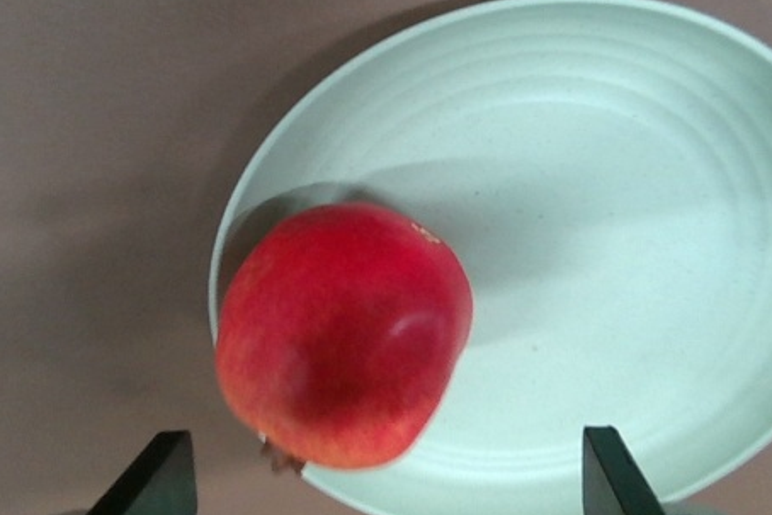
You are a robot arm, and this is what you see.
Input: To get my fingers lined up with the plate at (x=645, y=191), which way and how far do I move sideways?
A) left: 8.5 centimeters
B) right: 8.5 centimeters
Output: B
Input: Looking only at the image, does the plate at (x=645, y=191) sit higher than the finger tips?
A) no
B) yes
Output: B
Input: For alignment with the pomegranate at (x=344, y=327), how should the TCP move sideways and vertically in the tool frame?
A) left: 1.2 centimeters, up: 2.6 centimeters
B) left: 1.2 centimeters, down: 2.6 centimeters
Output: A
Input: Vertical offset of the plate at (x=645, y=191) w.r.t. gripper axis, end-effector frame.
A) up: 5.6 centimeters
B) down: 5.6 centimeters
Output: A
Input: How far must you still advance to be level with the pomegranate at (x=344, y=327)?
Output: 1.2 centimeters
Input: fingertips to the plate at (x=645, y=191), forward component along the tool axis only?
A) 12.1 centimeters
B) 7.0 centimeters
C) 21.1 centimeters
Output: B
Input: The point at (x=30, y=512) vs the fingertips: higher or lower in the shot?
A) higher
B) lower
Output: B
